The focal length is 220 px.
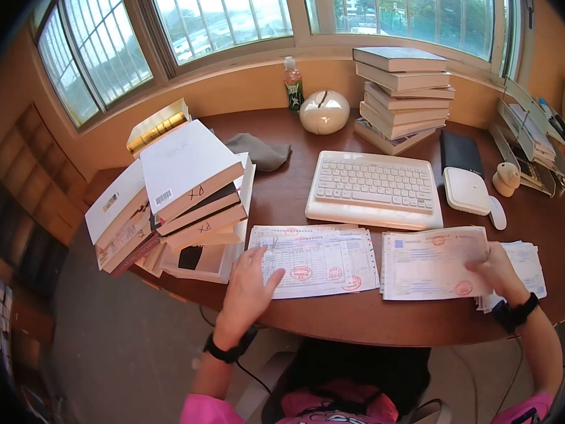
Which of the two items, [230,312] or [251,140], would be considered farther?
[251,140]

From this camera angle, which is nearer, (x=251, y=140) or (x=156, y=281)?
(x=156, y=281)

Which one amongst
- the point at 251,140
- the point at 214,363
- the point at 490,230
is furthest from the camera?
the point at 251,140

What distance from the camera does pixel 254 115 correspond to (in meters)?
0.839

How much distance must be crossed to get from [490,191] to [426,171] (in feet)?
0.779

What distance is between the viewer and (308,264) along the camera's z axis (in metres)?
0.431

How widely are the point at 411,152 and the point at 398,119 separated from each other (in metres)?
0.142

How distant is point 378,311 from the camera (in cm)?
34.3

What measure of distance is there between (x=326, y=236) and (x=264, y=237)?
0.138 m

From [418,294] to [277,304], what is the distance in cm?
28.0

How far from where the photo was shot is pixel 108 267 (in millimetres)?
370

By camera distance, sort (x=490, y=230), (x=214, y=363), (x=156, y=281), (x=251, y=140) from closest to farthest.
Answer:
(x=214, y=363), (x=490, y=230), (x=156, y=281), (x=251, y=140)

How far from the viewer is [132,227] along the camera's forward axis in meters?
0.417

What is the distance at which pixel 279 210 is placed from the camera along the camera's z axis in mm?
543

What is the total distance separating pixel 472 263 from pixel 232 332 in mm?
433

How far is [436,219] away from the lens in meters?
0.402

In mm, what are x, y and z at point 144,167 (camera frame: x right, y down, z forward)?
(-277, -90, 365)

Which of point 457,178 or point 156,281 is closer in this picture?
point 457,178

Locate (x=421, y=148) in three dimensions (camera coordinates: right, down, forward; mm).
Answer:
(450, -211, 582)

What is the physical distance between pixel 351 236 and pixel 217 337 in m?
0.327

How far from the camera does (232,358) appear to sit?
11.53 inches

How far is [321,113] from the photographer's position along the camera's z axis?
0.628 m

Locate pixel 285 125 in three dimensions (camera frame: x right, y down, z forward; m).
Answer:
(0.009, -0.331, 0.786)
